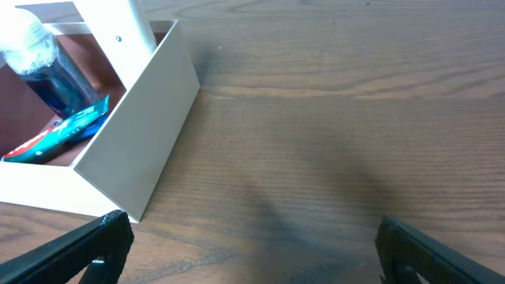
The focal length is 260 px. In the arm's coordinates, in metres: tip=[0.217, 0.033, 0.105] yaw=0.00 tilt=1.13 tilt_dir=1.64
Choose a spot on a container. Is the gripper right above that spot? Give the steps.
Container: pixel (135, 150)
Going straight down, the gripper lands: below the image
Gap right in the image: about -0.109 m
Gap up in the image: about 0.098 m
Image right, in the arm's axes = (cos(yaw), sin(yaw)) = (cos(0.00), sin(0.00)) = (1.000, 0.000)
Image up, in the arm's axes = (-sin(yaw), cos(yaw)) = (0.000, 1.000)
Move = gap right * image right + gap up * image up = -0.109 * (1.000, 0.000) + 0.098 * (0.000, 1.000) = (-0.109, 0.098) m
Target = tip + move = (0.217, 0.033) + (-0.109, 0.098) = (0.108, 0.131) m
Length of the move = sqrt((-0.109)^2 + 0.098^2) = 0.147 m
Lined up (within 0.02 m)? 0.147 >= 0.02, so no
